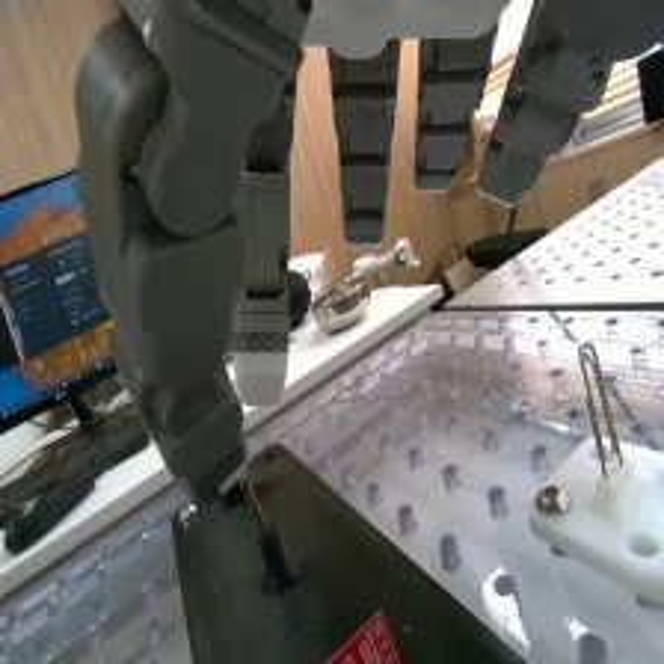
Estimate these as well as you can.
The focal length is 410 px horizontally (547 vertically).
What distance is the surface at (45, 123) from the camera at (centimetres)? 224.1
What distance is the surface at (339, 268) from the camera at (centimetres)? 285.3
What distance is the surface at (351, 615) from the camera at (centimetres)? 11.8
What distance is the surface at (455, 419) from the camera at (centimetres)? 20.3
